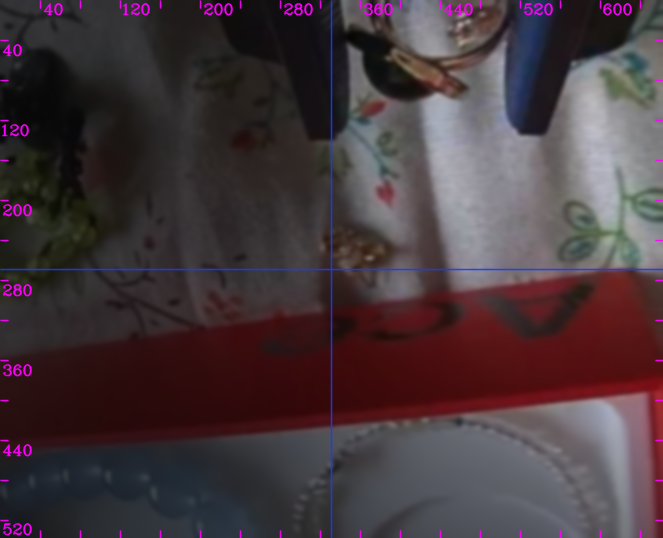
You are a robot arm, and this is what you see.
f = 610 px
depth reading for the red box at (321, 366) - 13.4 cm.
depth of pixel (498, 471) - 13.2 cm.
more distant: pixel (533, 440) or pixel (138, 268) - Pixel (138, 268).
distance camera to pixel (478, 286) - 16.0 cm.
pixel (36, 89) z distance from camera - 16.3 cm.
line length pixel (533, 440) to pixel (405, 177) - 6.4 cm.
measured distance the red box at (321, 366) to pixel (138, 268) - 6.4 cm.
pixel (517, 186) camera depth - 15.1 cm.
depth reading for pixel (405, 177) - 15.9 cm.
